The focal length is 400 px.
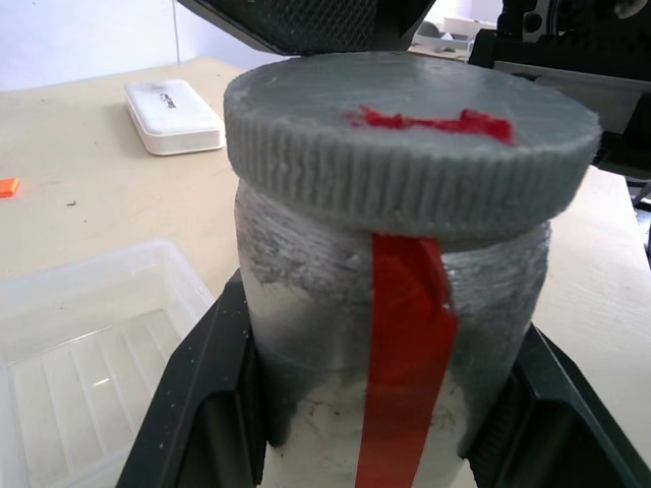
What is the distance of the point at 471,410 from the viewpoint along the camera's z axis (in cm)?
6.2

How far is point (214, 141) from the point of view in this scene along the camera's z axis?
0.44m

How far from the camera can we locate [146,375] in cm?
21.6

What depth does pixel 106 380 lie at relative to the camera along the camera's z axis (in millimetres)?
211

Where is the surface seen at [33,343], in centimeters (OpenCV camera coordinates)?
(-16.5, 5.5, 22.3)

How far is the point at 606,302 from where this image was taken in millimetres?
309

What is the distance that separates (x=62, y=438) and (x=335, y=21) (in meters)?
0.21

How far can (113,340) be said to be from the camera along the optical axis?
0.23 metres

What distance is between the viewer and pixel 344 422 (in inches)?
2.37

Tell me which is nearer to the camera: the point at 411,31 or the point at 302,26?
the point at 302,26

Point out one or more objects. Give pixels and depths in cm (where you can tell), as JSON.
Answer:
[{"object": "jar", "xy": [397, 336]}, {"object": "box", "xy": [81, 346], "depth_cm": 22.7}]

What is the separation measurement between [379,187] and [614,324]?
1.056ft

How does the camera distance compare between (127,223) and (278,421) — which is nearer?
(278,421)

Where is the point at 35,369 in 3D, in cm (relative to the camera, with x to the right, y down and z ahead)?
(-15.5, 6.7, 21.2)

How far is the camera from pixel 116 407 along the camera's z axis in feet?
0.65

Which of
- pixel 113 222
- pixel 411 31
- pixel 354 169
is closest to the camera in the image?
pixel 354 169

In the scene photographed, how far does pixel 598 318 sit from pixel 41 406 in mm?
357
